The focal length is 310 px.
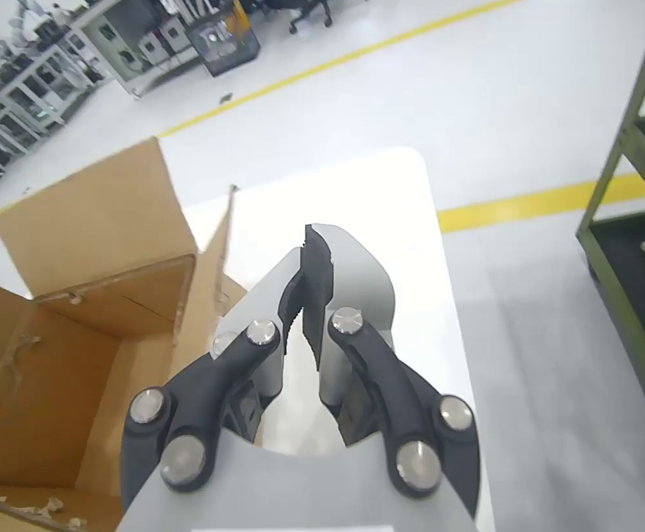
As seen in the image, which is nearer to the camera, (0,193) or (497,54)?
(497,54)

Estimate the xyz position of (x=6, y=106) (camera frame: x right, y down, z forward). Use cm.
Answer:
(-398.1, -199.8, 339.3)

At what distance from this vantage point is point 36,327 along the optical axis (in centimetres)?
40.5

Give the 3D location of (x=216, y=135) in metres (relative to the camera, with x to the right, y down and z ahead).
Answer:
(-0.735, -0.879, 2.038)

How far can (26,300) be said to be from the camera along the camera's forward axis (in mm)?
402

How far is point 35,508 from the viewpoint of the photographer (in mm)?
257

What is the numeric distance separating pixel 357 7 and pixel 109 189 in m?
2.807

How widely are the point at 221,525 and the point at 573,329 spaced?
40.11 inches

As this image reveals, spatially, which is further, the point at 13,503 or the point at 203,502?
the point at 13,503

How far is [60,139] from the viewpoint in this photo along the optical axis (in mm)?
3516

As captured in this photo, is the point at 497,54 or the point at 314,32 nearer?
the point at 497,54

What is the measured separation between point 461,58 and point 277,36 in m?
1.769

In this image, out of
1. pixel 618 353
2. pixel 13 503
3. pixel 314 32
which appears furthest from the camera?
pixel 314 32

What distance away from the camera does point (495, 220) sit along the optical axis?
103.8 cm

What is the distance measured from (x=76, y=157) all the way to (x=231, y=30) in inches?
80.36

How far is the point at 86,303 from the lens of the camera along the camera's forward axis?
1.322 feet

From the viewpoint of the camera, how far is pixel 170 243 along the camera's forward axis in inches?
12.40

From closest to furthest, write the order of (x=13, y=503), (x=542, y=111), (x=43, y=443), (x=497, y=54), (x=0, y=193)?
(x=13, y=503)
(x=43, y=443)
(x=542, y=111)
(x=497, y=54)
(x=0, y=193)

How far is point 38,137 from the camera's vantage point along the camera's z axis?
3702mm

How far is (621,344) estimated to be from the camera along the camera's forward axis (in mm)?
757

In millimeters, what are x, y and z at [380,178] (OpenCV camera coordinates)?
(87, -135, 485)

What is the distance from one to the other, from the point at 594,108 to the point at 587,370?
995 mm

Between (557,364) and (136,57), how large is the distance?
3942 millimetres
